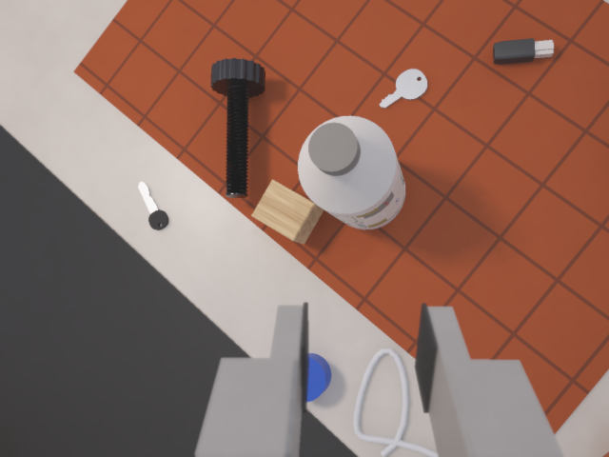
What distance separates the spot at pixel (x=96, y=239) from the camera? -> about 1350 mm
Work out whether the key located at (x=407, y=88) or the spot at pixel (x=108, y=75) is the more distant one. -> the spot at pixel (x=108, y=75)
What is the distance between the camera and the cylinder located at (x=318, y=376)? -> about 424 mm
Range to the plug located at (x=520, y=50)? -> about 417 mm
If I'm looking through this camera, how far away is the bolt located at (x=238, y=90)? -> about 459 mm
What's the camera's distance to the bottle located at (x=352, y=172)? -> about 321 mm
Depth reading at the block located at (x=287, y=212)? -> about 430 mm
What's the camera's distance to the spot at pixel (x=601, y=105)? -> about 410 mm
